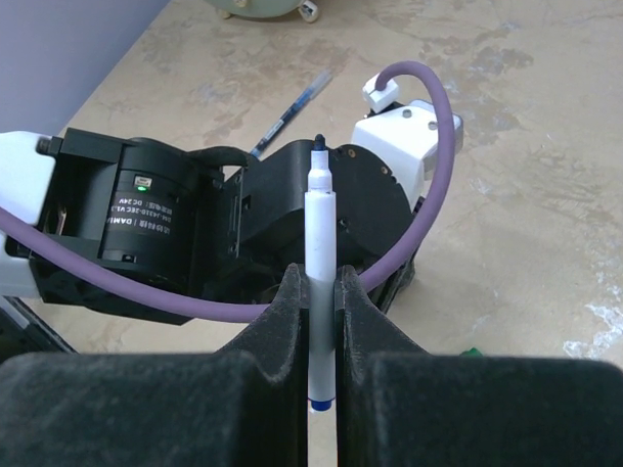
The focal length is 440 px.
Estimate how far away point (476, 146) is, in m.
0.448
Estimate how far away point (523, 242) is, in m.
0.392
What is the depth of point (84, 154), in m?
0.193
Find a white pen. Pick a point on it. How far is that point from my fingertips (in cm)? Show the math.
Where the fingertips would meet: at (323, 274), depth: about 15.0 cm
White pen: at (321, 246), depth: about 12.5 cm
Forward = object depth - fingertip depth = 12.5 - 15.0 = -2.5 cm
Right of the fingertips: about 0.0 cm
Down from the fingertips: about -1.0 cm
Distance = sqrt(forward^2 + right^2 + down^2) = sqrt((-2.5)^2 + 0.0^2 + (-1.0)^2) = 2.7 cm
